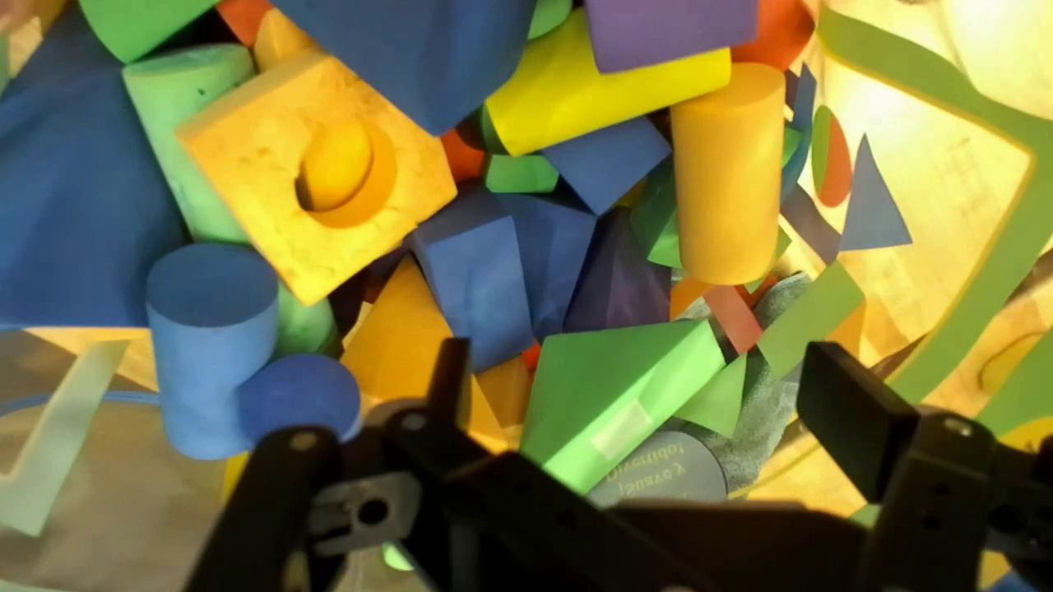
Question: Keeping the orange block at column 466, row 157 where it is, which way must the cylinder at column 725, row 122 be moved to reach it, right or left?
Answer: left

Question: Pick the rounded blue block at column 301, row 393 as your reference: is the orange block at column 466, row 157 to the left or to the right in the frame?
Answer: right

Question: So the gripper opens to 0.02 metres. Is the cylinder too wide for it?
Answer: Yes

Question: If the robot picked up the orange block at column 466, row 157 and carried it over to the rounded blue block at column 301, row 393, would it move up or down in the image?
Answer: down

Question: Picture-wise, is the cylinder up or down from the rounded blue block at column 301, row 393?
Answer: up

